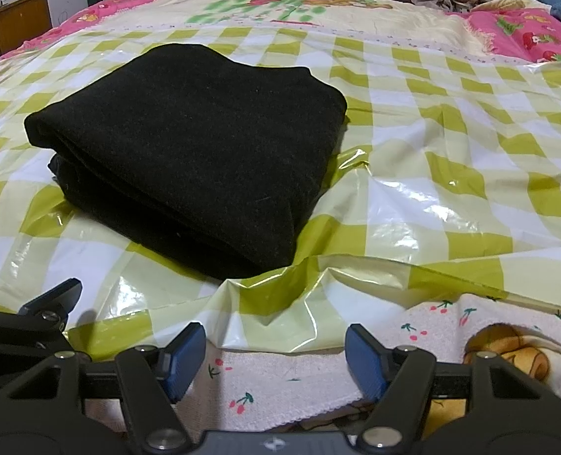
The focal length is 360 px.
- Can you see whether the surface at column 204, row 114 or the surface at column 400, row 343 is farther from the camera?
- the surface at column 204, row 114
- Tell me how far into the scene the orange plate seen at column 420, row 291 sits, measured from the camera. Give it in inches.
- This photo doesn't show any orange plate.
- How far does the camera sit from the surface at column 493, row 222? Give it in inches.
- 9.4 in
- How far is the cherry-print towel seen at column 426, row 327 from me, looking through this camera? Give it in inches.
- 6.5 in
